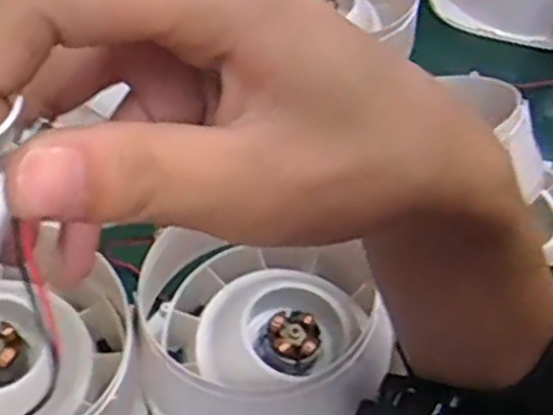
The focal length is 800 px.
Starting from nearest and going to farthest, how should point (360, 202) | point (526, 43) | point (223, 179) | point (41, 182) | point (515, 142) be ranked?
point (41, 182), point (223, 179), point (360, 202), point (515, 142), point (526, 43)

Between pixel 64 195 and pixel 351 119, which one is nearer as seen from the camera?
pixel 64 195

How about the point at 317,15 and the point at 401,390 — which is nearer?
the point at 317,15

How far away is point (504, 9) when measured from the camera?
63.2cm

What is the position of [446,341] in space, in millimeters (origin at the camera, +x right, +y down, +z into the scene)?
(60, 48, 293)

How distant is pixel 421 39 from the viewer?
666 mm

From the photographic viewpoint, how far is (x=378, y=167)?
0.184m

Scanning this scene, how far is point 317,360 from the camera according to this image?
0.395m

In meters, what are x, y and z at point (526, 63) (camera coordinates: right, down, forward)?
(0.193, -0.113, 0.654)

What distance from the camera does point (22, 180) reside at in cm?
13.8

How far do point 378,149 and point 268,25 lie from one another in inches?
1.49

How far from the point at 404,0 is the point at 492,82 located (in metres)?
0.108

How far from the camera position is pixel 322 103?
0.176 meters

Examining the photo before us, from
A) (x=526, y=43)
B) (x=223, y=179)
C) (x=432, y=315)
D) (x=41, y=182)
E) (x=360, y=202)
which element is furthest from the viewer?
(x=526, y=43)

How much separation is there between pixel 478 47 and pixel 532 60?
0.138ft

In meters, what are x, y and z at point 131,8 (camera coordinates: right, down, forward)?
(-0.029, -0.040, 0.158)

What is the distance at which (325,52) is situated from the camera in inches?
6.87

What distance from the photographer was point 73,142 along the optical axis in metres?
0.144

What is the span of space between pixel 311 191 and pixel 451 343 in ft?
0.466

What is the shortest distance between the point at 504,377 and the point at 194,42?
18.8cm

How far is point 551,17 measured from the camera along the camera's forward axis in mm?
625

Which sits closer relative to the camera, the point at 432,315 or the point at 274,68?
the point at 274,68
